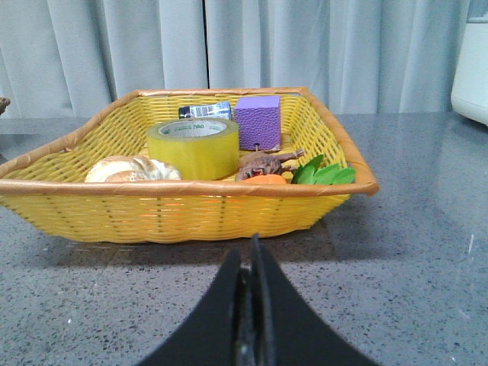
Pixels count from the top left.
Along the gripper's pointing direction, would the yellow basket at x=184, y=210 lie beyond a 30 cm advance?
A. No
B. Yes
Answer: A
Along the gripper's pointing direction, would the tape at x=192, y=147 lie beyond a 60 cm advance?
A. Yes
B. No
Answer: B
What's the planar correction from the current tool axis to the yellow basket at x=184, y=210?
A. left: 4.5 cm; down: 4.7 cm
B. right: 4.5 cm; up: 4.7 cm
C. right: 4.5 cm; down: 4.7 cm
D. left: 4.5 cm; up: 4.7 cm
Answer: A
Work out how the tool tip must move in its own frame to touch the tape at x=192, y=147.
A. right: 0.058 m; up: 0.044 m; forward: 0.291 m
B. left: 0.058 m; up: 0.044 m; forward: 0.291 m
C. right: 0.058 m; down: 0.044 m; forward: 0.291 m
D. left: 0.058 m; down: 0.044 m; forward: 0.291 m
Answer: D
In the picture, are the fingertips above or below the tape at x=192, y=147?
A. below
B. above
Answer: A
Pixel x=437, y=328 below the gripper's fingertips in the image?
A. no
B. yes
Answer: B
